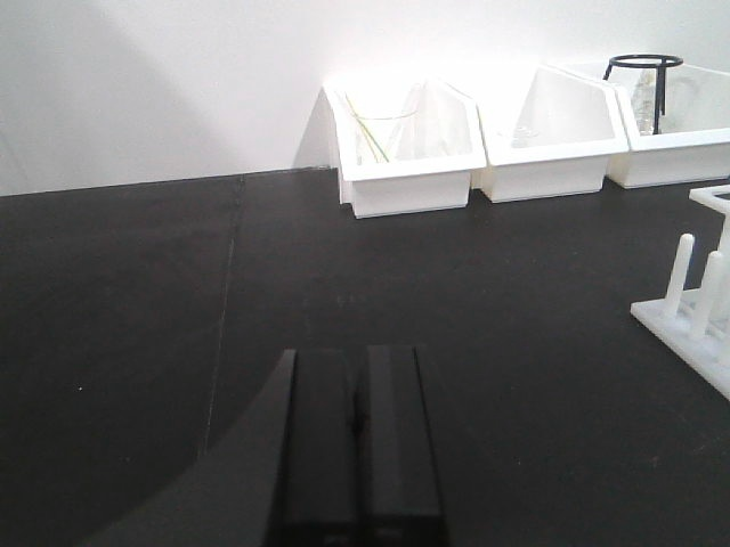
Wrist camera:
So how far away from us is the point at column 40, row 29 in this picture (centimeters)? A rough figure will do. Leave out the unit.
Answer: 71
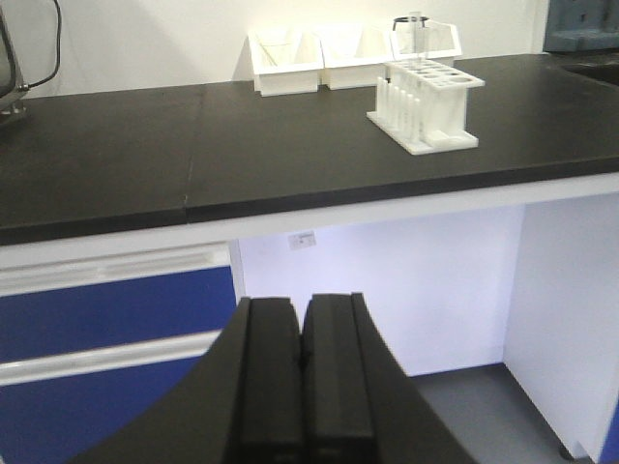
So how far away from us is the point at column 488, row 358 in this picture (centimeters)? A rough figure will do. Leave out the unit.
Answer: 132
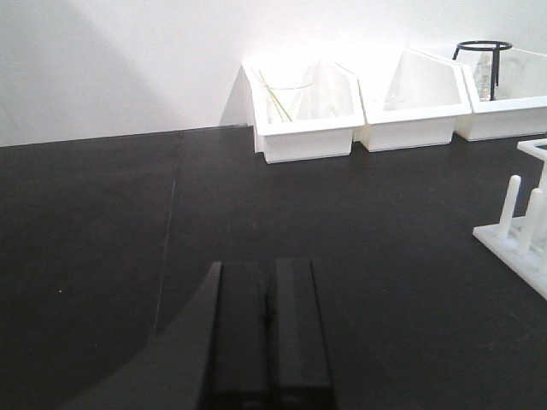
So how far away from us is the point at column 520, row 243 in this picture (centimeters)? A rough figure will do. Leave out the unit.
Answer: 39
